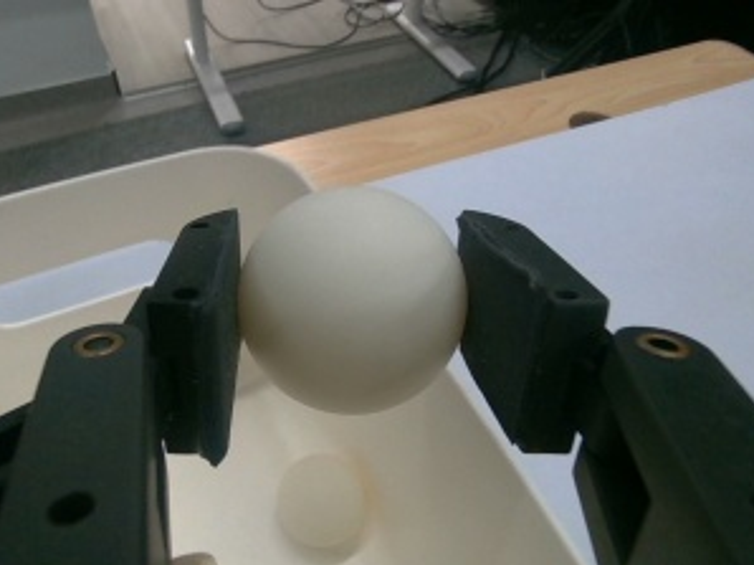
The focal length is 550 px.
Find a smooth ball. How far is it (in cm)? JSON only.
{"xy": [320, 495], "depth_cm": 26.9}
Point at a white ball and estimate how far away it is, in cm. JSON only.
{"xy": [352, 285], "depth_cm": 9.8}
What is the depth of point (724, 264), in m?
0.377
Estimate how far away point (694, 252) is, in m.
0.384
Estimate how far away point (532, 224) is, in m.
0.398
